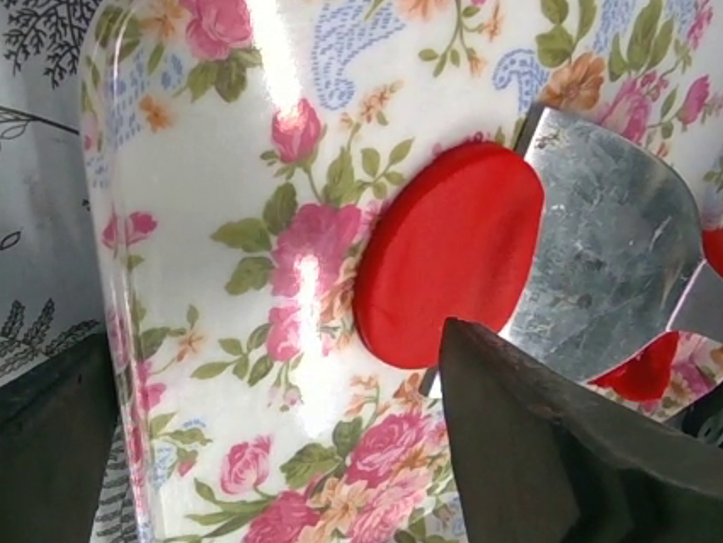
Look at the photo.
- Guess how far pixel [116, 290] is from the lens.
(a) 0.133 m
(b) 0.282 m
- (a)
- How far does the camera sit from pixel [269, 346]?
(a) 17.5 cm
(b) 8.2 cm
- (a)
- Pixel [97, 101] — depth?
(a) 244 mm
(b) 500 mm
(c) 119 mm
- (c)
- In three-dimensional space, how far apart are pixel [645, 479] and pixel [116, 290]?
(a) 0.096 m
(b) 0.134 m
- (a)
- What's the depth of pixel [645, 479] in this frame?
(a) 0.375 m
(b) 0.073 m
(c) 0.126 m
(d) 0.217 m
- (b)
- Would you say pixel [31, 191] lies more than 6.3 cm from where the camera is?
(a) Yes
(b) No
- (a)
